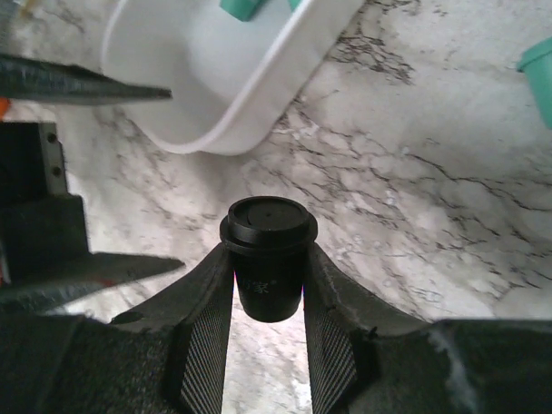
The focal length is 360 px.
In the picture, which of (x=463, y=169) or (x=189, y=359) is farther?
(x=463, y=169)

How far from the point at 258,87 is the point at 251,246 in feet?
0.43

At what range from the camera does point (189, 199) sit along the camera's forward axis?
314 millimetres

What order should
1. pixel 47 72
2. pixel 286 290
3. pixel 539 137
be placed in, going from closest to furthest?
pixel 286 290 → pixel 47 72 → pixel 539 137

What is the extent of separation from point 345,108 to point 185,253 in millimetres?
178

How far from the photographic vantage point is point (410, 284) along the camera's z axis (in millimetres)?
219

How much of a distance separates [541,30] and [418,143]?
0.09m

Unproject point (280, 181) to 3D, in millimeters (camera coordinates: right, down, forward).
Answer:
(3, -20, 272)

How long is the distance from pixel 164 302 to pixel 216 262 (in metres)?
0.03

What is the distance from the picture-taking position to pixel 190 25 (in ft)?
1.08

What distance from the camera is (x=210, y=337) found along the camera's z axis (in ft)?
0.30

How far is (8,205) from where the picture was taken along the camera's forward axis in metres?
0.19

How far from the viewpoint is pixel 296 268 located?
0.13 m

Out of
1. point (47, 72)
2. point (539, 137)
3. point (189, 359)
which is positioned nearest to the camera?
point (189, 359)

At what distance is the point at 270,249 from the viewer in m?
0.12

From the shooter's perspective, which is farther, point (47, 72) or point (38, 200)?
point (38, 200)

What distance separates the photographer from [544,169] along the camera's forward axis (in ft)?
0.63

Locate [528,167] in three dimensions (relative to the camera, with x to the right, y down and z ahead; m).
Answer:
(0.139, -0.022, 0.195)

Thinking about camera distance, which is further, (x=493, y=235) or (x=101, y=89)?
(x=493, y=235)

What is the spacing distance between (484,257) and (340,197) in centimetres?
9.4

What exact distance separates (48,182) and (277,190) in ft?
0.49

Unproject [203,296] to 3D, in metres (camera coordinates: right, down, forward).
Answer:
(-0.018, 0.022, 0.089)

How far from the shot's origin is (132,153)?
0.36 metres
